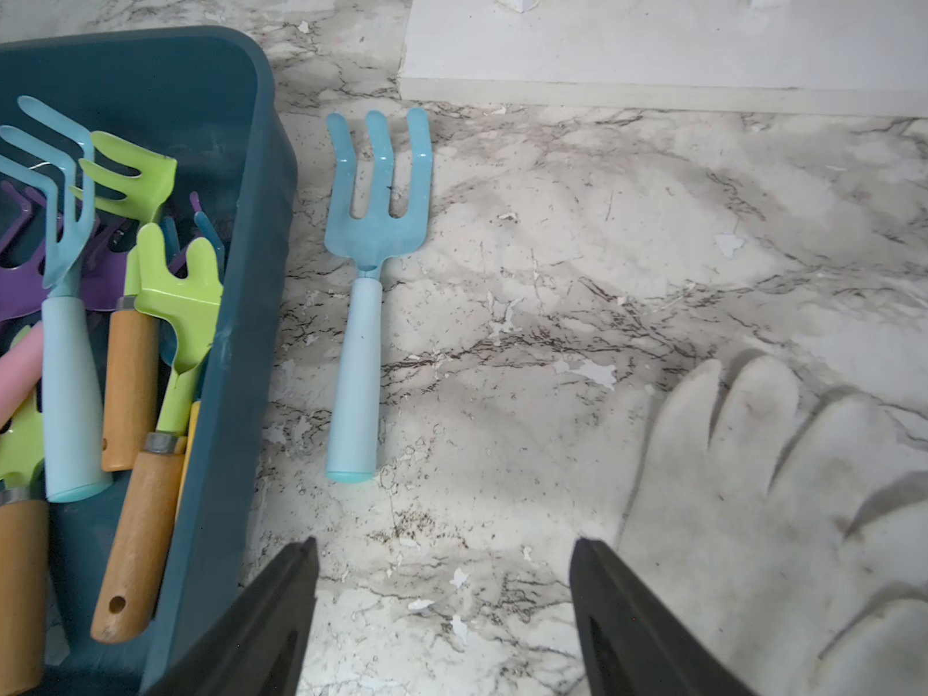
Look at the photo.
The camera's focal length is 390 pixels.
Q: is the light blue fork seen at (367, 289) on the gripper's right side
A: no
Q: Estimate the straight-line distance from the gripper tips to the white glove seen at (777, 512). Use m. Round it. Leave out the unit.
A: 0.18
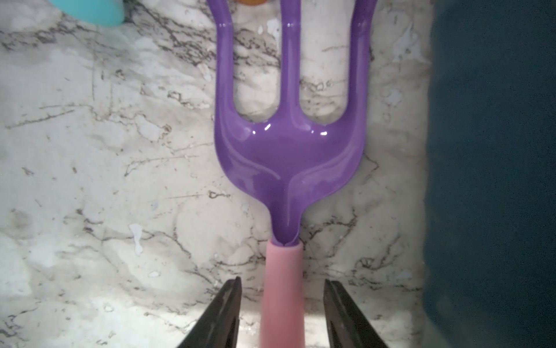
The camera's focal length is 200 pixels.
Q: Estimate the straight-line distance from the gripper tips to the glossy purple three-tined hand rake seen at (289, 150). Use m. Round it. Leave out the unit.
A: 0.06
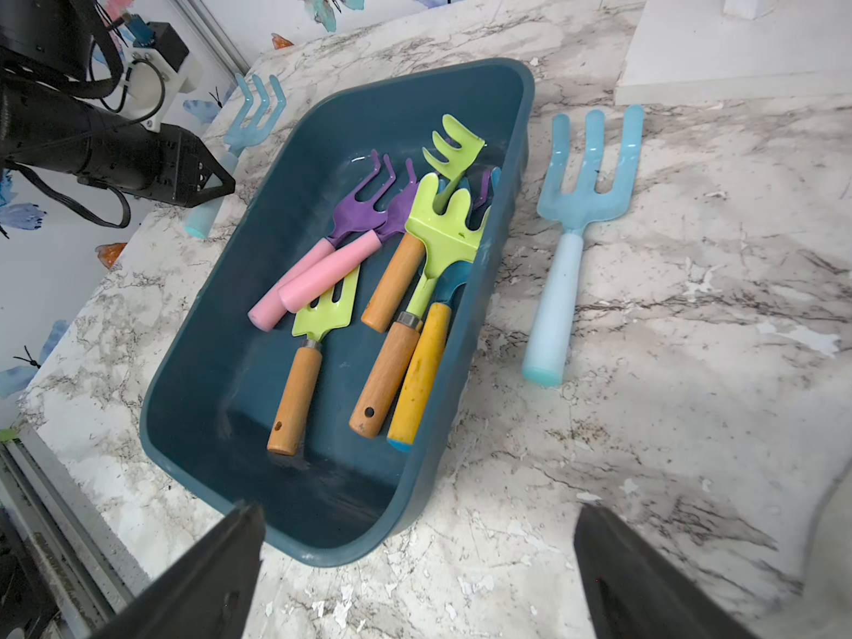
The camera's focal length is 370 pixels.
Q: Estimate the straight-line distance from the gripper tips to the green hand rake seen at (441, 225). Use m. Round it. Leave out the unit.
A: 0.22
